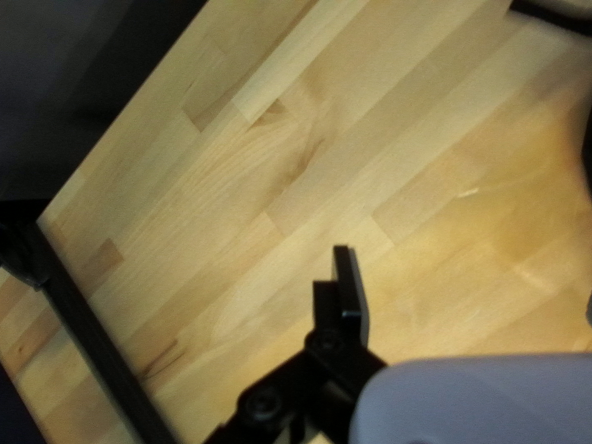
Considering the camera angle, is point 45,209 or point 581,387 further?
point 45,209

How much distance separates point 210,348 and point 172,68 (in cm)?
23.8

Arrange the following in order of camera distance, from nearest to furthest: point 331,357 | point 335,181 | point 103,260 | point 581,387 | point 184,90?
point 581,387
point 331,357
point 335,181
point 184,90
point 103,260

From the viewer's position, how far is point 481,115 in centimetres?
27.4

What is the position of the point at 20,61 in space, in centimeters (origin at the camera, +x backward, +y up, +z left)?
(-45.3, 16.7, 28.7)

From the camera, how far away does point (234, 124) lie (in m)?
0.343

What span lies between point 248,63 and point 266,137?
5.9 cm

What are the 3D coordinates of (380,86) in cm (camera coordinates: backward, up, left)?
(-29.8, 9.3, -5.8)

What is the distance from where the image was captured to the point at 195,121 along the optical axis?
357mm

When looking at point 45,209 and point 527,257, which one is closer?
point 527,257

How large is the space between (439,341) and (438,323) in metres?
0.012

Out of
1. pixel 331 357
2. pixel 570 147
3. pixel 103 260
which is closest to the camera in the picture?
pixel 331 357

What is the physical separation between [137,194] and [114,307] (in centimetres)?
11.1

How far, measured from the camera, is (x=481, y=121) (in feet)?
0.902

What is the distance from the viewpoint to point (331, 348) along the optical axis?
0.336 ft

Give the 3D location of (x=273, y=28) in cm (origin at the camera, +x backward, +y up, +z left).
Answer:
(-32.5, 14.4, 1.7)

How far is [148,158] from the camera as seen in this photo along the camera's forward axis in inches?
14.88

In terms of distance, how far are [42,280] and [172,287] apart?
0.429 ft

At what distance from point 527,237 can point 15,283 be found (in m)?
0.485

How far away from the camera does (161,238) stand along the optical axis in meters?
0.379

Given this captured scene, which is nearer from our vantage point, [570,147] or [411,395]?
[411,395]

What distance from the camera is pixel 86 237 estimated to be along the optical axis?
0.413 metres

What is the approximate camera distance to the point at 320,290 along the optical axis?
132mm
